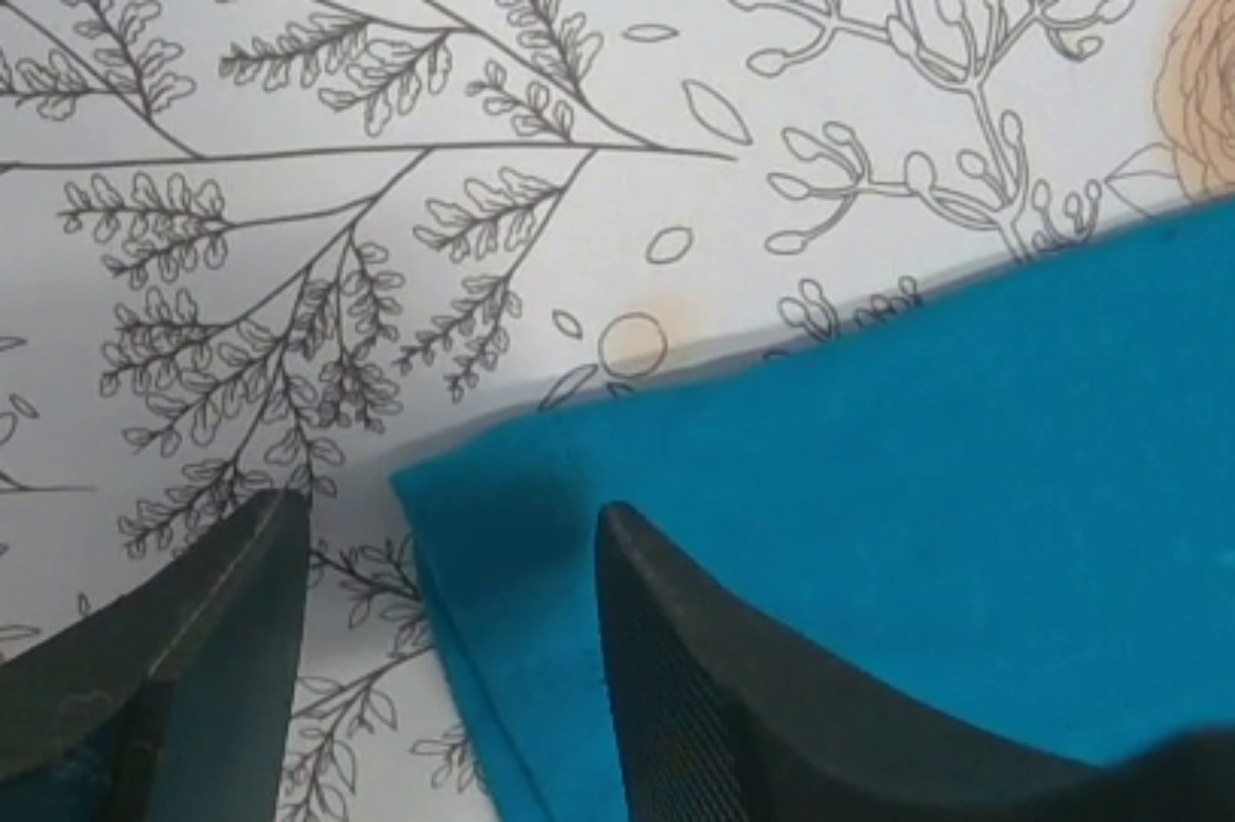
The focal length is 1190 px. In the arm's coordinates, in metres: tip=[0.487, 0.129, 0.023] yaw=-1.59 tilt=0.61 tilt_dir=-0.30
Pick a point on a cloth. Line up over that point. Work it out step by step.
Cloth: at (1115, 501)
Where the gripper would land: (435, 506)
Error right in the image ≈ 0.102 m
Error up in the image ≈ -0.007 m
Image right, in the arm's axes = (cos(yaw), sin(yaw)) = (cos(-1.59), sin(-1.59)) = (-0.019, -1.000)
Image up, in the arm's axes = (-sin(yaw), cos(yaw)) = (1.000, -0.019)
Move = error right · image right + error up · image up = 0.102 · (-0.019, -1.000) + (-0.007) · (1.000, -0.019) = (-0.009, -0.102) m
Goal = tip + move = (0.487, 0.129) + (-0.009, -0.102) = (0.478, 0.027) m
Distance to move = √((-0.009)² + (-0.102)²) = 0.102 m
Lined up before moving (within 0.02 m)? 0.102 ≥ 0.02, so no
